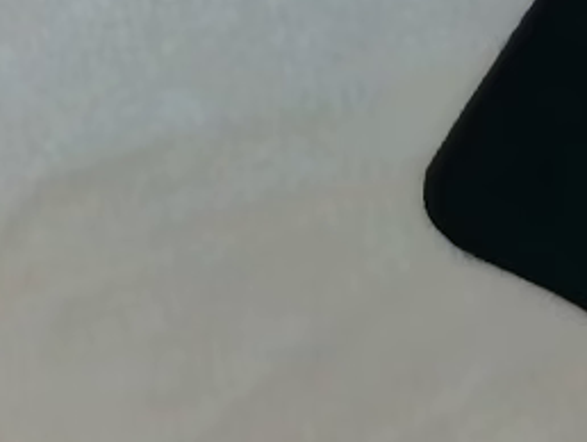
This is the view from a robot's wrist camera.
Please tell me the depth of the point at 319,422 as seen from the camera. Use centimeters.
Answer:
35.7 centimeters
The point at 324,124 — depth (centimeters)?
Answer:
40.1 centimeters
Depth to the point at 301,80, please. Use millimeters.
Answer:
409 millimeters
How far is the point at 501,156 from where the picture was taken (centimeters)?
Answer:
39.4 centimeters
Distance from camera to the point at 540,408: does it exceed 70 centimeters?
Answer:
No
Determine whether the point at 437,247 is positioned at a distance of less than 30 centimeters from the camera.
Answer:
No
